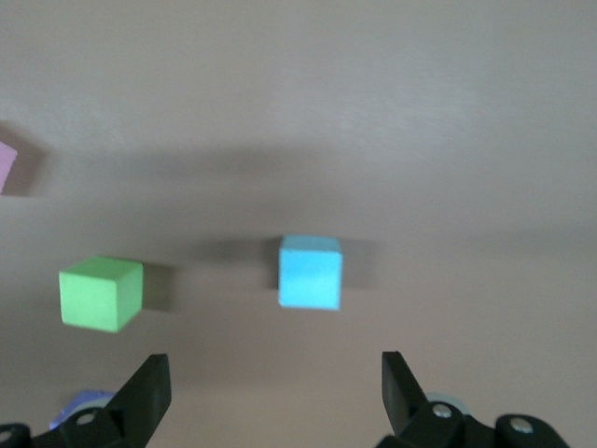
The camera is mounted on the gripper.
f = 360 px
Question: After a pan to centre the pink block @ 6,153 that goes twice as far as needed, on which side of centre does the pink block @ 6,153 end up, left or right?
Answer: Right

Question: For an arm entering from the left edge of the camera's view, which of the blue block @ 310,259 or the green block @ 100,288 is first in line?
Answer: The green block

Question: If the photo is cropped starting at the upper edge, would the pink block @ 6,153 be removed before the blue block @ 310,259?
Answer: Yes

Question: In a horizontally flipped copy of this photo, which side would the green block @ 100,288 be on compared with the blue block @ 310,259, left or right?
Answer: Right

